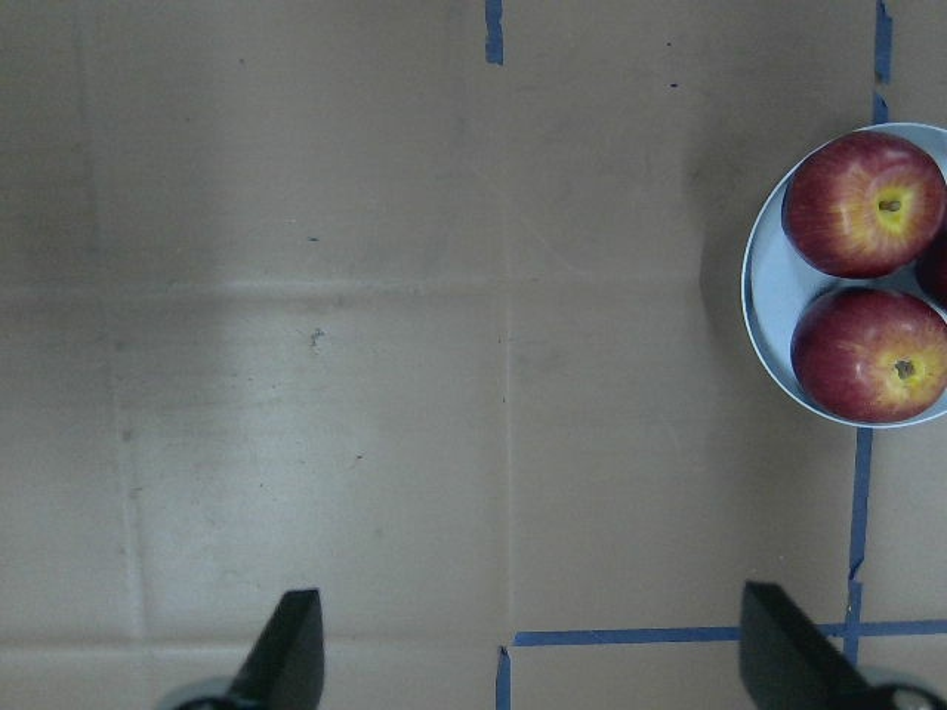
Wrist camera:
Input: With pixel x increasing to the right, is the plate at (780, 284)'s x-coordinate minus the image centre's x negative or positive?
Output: positive
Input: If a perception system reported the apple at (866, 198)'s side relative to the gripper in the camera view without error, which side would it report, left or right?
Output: right
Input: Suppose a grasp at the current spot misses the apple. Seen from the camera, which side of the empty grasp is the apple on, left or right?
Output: right
